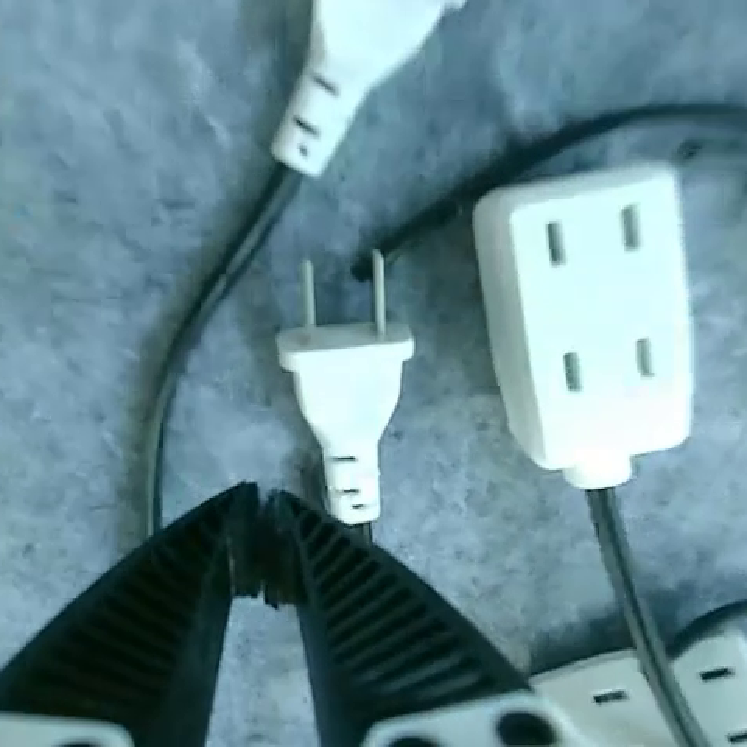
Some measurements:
Query: Measure longest side of the socket block @ (589, 319). Reply in plain English.
Result: 55 mm.
Query: distance from camera to the socket block @ (589, 319)? Reply in plain English.
Result: Looks like 114 mm.
